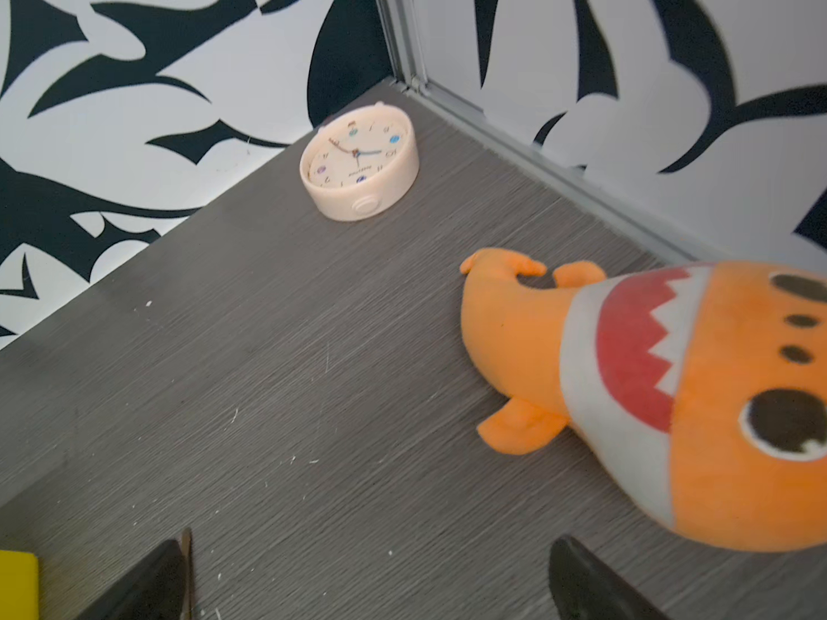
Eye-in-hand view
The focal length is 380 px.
Given the orange plush toy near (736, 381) and the cream clock, the closer one to the gripper is the orange plush toy.
